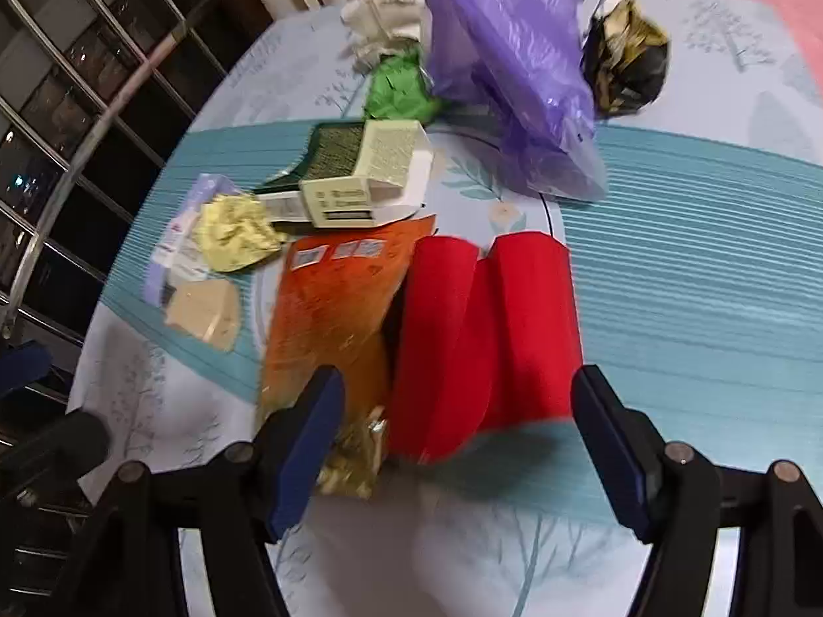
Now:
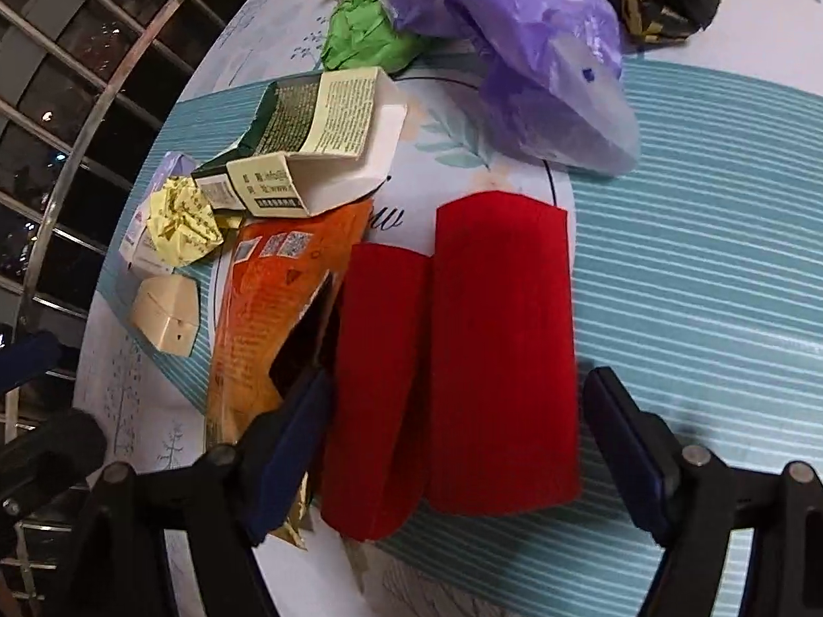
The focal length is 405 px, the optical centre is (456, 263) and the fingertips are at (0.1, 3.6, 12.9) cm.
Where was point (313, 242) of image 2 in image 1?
[387, 246]
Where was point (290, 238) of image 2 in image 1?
[364, 244]
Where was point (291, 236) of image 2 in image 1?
[364, 242]
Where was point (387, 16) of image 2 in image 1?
[424, 83]
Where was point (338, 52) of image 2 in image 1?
[382, 106]
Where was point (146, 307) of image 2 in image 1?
[187, 307]
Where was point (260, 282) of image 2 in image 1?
[338, 277]
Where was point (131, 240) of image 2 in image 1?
[168, 248]
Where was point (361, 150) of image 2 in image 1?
[404, 183]
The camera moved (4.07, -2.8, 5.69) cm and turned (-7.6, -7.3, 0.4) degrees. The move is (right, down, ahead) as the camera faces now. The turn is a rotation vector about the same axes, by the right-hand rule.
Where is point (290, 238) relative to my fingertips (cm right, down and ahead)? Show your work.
Same point in image 1: (364, 244)
Lens distortion: small
With the camera's turn undone = (364, 244) rotated by (7.6, 7.3, -0.4) degrees = (416, 191)
Shift in x = 416 - 290 = 126 px
Pixels from centre = 416 - 456 = -40 px
Depth = (focal length * move right - pixels from centre * move ahead) / shift = (405 * 4.07 - (-40) * 5.69) / 126 = (1648.35 - (-227.6)) / 126 = 1875.95 / 126 = 14.9 cm
Right of the camera: about -6.5 cm
Down from the camera: about -1.0 cm
From the fingertips = (right, down, depth) - fingertips = (-6.5, -1.0, 14.9) - (0.1, 3.6, 12.9) = (-6.6, -4.6, 2.0) cm
If I closed now, would that point be between the fingertips? no
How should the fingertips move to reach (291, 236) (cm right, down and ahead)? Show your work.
Same point in image 1: (364, 242)
Lens distortion: small
With the camera's turn undone = (364, 242) rotated by (7.6, 7.3, -0.4) degrees = (416, 189)
Shift in x = 416 - 291 = 125 px
Pixels from centre = 416 - 456 = -40 px
Depth = (focal length * move right - pixels from centre * move ahead) / shift = (405 * 4.07 - (-40) * 5.69) / 125 = (1648.35 - (-227.6)) / 125 = 1875.95 / 125 = 15.0 cm
Right of the camera: about -6.5 cm
Down from the camera: about -1.1 cm
From the fingertips = (right, down, depth) - fingertips = (-6.5, -1.1, 15.0) - (0.1, 3.6, 12.9) = (-6.6, -4.7, 2.1) cm
If I closed now, would that point be between the fingertips? no
